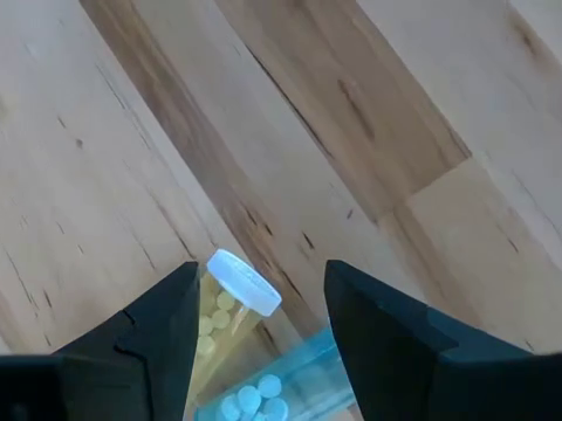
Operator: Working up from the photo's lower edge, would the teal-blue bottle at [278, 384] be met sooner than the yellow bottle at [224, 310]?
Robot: Yes.
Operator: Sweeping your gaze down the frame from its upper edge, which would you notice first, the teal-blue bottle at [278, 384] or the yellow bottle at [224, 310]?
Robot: The yellow bottle.
